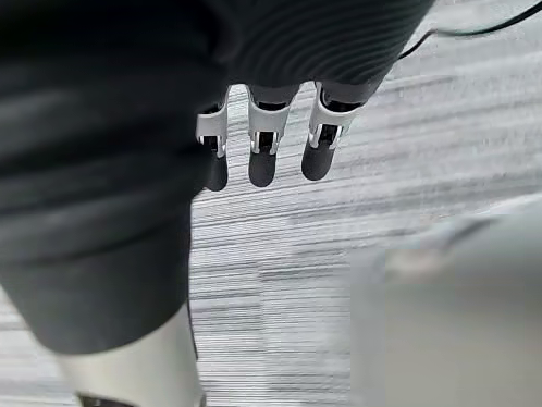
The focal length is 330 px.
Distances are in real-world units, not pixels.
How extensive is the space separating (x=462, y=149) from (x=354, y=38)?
585 millimetres

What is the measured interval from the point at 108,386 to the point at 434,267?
0.559 meters

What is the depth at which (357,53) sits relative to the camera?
0.087m

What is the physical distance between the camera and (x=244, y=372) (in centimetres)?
56.3

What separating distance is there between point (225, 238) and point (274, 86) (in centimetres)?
55.8

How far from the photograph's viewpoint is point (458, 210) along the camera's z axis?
1.832ft

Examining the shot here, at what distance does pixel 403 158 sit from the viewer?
60.2 cm

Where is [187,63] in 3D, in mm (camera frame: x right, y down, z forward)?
(-14, -24, 55)

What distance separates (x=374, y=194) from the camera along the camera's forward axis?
596 mm

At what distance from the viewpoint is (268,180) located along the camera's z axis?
20.4cm

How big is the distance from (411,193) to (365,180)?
0.077 metres

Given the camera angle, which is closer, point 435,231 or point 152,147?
point 152,147

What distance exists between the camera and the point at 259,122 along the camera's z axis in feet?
0.509

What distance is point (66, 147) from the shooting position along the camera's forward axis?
1.83 inches

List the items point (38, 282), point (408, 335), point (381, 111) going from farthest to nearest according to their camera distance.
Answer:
point (381, 111), point (408, 335), point (38, 282)

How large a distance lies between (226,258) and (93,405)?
1.853ft

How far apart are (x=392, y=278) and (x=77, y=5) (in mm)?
573

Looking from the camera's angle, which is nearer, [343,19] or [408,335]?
[343,19]

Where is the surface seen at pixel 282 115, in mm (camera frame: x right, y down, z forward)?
(5, -40, 155)

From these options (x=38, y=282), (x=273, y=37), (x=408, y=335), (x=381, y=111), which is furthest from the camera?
(x=381, y=111)

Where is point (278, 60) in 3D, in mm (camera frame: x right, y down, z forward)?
(2, -35, 82)

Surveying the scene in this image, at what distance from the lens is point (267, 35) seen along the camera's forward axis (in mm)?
72

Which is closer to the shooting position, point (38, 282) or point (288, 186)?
point (38, 282)
